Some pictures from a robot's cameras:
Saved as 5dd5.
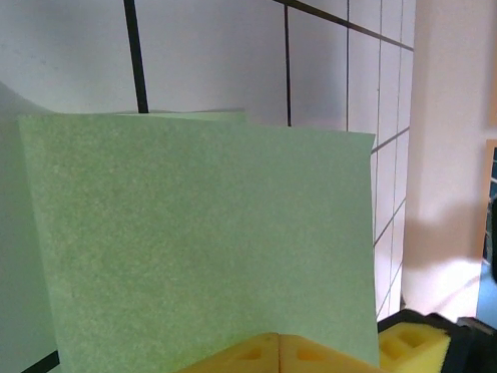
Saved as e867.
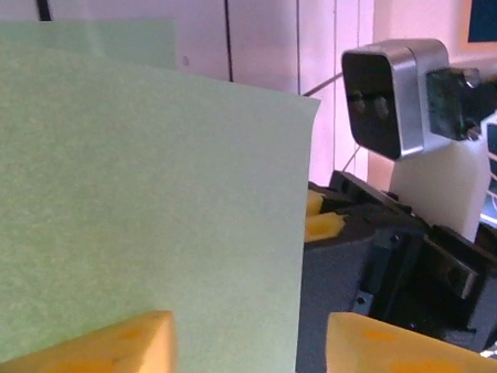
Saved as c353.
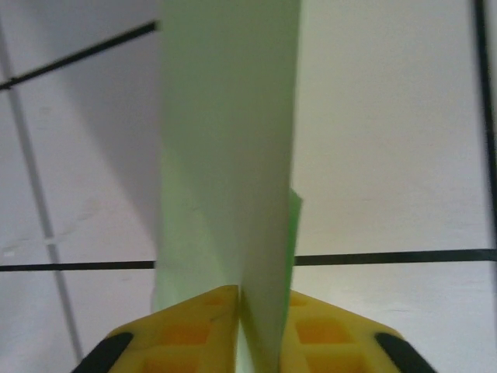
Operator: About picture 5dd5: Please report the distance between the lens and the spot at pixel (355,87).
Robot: 0.299m or so.
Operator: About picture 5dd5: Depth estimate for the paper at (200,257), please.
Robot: Roughly 0.094m from the viewpoint.
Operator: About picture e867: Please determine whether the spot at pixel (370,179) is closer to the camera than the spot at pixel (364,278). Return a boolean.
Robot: false
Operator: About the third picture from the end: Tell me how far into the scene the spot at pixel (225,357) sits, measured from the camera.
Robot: Depth: 0.077m.
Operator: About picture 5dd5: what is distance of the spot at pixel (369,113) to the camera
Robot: About 0.342m.
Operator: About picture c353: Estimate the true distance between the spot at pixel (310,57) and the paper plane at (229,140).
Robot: approx 0.041m
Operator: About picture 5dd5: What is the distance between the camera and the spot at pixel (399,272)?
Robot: The camera is 0.569m from the spot at pixel (399,272).
